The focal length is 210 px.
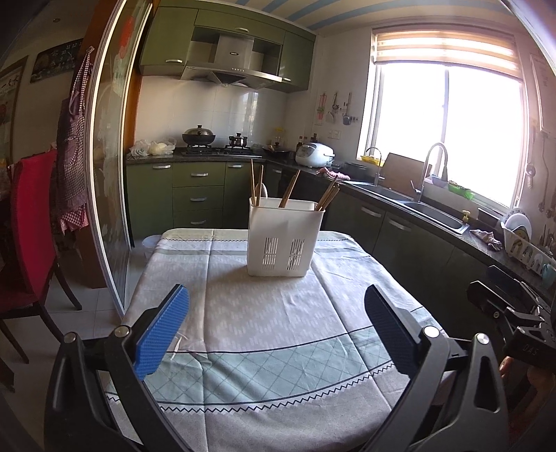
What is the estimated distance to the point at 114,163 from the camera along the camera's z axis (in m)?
1.063

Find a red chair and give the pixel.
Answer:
(29, 222)

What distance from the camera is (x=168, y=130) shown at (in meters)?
1.814

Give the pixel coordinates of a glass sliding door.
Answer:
(107, 181)

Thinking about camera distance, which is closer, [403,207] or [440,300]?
[440,300]

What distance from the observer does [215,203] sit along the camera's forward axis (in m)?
1.881

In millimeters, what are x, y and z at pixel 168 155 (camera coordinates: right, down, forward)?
(-906, -604, 1565)

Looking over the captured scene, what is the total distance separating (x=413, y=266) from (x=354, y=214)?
0.448m

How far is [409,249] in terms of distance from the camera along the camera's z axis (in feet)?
2.833

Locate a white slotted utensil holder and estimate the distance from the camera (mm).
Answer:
(284, 238), 415 mm

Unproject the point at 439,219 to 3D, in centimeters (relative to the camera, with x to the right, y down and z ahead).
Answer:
(98.7, -4.8, 101.8)

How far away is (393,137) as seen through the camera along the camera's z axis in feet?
4.860

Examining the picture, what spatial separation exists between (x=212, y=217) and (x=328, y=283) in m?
1.645

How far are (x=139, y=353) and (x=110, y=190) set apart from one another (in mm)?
1342

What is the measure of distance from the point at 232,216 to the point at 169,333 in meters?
1.984

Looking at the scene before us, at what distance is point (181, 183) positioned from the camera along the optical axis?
1.639m

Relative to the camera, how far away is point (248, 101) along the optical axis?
211.0 cm

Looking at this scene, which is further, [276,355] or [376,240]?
[376,240]

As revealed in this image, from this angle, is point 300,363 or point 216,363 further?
point 300,363

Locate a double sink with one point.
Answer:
[410,205]

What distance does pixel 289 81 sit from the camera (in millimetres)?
1829

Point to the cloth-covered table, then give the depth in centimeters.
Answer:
(263, 333), 30.9 centimeters
